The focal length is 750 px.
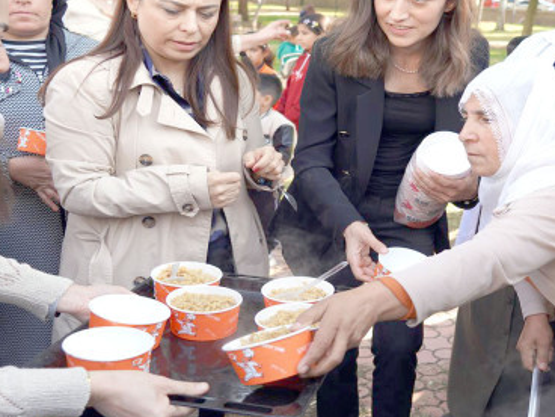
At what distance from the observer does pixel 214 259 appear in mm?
2885

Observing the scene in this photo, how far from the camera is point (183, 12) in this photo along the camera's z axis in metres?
2.68

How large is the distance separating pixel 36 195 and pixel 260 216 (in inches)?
36.4

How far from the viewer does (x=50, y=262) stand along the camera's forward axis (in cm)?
322

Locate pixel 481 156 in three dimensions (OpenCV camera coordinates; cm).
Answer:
(64, -16, 229)

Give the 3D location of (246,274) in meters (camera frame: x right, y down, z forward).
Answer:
(-0.11, 0.25, 2.88)

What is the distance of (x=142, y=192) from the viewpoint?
8.49ft

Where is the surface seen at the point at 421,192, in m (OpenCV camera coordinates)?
(0.54, -0.06, 2.77)

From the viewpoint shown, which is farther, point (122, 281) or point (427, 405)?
point (427, 405)

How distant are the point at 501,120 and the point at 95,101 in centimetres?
137

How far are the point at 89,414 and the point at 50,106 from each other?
105 centimetres

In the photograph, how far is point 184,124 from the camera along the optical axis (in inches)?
107

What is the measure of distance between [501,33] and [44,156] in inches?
1271

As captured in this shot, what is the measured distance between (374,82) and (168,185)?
929 millimetres

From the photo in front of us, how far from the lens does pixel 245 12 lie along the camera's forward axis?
31.1 meters

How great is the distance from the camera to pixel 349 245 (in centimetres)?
275

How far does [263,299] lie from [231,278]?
0.66 ft

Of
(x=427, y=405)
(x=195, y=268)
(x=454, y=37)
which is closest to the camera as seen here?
(x=195, y=268)

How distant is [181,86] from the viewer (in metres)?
2.84

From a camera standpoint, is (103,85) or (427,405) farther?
(427,405)

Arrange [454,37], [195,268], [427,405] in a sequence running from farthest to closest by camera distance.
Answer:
1. [427,405]
2. [454,37]
3. [195,268]

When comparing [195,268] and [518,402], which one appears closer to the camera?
[195,268]

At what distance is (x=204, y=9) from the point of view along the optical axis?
2.73 m
